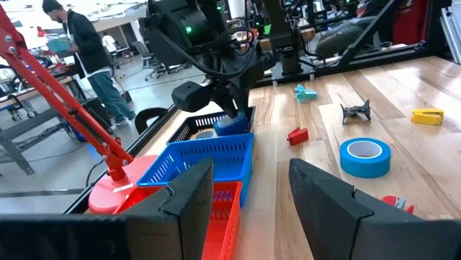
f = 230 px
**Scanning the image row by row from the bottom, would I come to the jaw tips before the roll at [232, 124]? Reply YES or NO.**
YES

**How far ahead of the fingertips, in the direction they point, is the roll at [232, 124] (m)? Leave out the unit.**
0.305

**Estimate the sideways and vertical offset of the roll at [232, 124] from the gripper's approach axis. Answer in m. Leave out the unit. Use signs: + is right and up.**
-0.011, -0.075

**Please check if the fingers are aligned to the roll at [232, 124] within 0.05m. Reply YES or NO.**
NO

